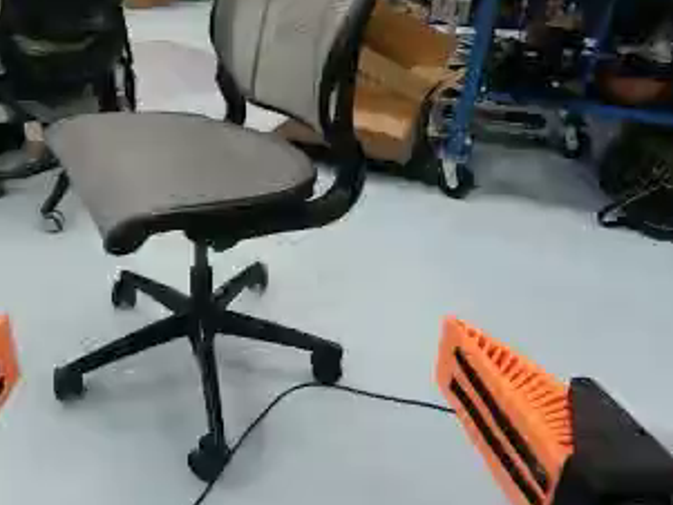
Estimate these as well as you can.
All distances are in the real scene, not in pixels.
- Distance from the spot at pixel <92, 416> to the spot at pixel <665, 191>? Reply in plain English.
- Estimated: 2.02 m.
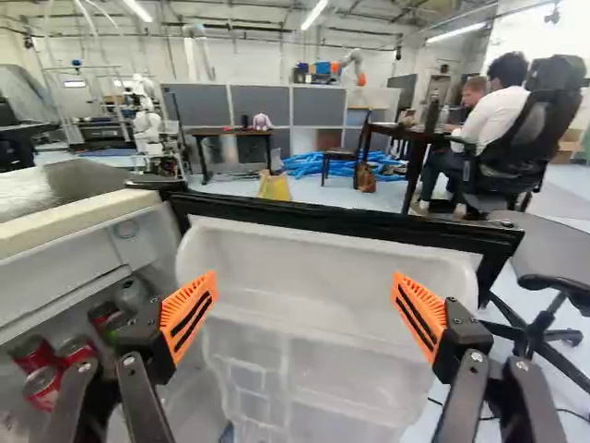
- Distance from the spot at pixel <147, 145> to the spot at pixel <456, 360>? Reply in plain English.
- Estimated: 3.22 m.
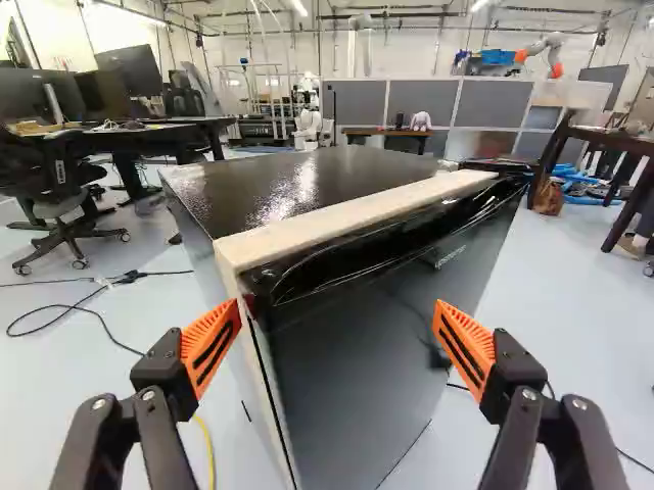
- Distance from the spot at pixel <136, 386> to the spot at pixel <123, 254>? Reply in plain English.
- Estimated: 2.19 m.
